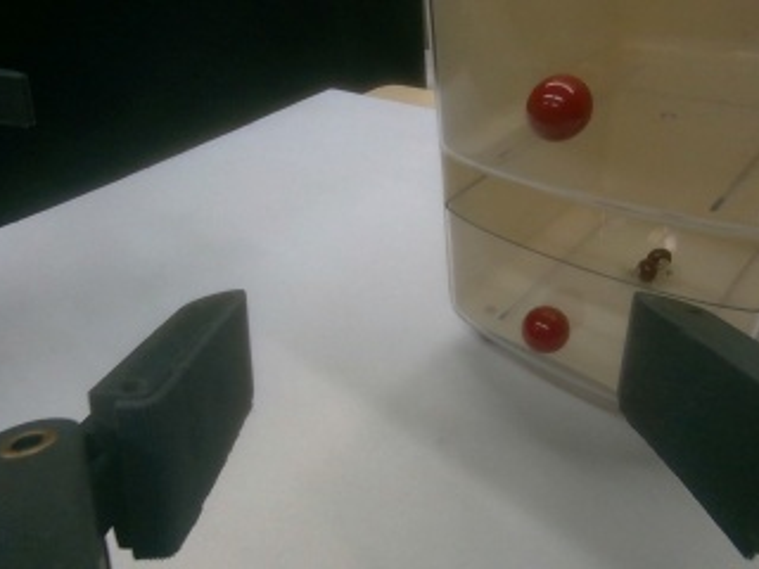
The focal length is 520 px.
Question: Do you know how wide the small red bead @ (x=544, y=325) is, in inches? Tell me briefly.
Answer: 0.6 inches

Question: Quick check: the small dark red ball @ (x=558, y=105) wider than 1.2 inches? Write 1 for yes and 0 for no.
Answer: 0

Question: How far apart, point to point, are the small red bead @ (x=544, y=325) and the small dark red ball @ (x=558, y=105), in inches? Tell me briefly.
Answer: I'd say 3.2 inches.

